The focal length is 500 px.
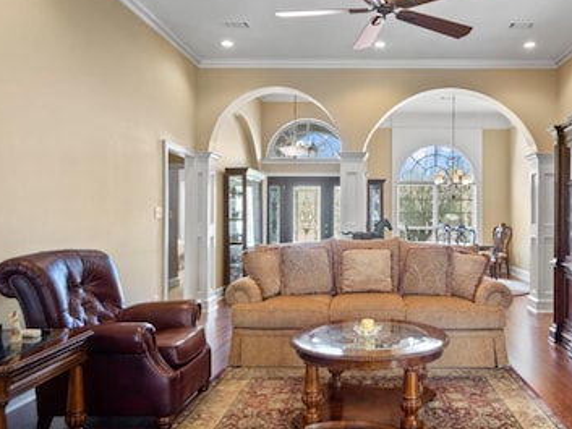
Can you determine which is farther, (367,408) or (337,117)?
(337,117)

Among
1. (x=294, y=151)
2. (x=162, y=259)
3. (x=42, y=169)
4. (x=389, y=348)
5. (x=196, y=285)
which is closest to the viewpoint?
(x=389, y=348)

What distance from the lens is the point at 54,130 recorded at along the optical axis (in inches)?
156

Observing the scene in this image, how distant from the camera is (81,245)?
432 centimetres

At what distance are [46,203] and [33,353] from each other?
1.62m

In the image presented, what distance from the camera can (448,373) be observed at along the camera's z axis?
400cm

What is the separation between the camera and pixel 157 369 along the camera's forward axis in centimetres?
318

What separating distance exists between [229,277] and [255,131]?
284cm

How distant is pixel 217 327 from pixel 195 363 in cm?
251

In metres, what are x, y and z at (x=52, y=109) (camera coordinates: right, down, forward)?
(-1.66, -0.77, 3.93)

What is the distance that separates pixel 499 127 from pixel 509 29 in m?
5.58

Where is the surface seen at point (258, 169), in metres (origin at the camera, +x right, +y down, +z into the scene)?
(-0.48, -0.89, 9.91)

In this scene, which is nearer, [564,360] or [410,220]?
[564,360]

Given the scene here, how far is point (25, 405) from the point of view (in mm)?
3809

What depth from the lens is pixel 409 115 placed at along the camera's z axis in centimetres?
1037

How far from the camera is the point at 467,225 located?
10.5 m

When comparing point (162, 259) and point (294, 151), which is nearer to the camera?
point (162, 259)

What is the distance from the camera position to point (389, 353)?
2.87 m

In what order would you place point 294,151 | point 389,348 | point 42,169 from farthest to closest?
1. point 294,151
2. point 42,169
3. point 389,348

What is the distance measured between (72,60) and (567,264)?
462cm

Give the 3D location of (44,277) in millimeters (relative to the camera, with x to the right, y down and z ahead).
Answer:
(-1334, 349, 3115)

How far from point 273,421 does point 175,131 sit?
3.86m

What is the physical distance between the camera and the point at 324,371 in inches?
167
